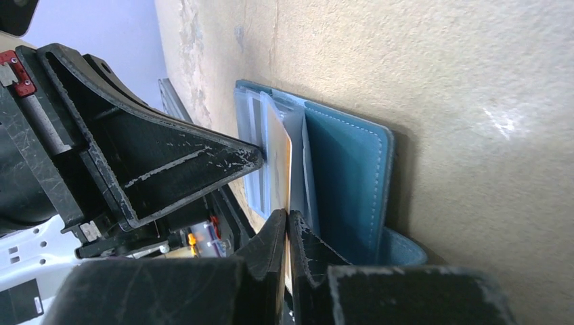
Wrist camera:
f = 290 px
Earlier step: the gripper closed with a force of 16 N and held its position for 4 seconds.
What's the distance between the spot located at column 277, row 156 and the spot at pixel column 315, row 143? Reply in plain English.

2.5 cm

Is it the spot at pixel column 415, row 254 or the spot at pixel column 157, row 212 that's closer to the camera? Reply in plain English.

The closer one is the spot at pixel column 415, row 254.

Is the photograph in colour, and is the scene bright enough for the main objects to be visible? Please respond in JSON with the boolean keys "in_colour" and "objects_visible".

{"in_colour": true, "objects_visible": true}

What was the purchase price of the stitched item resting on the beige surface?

The purchase price of the stitched item cannot be determined from the photograph.

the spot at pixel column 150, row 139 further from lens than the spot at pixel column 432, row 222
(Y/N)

Y

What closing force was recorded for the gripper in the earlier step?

16 N

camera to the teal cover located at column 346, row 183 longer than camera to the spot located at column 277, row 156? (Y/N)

N

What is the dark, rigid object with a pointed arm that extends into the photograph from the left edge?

Part of a robotic gripper

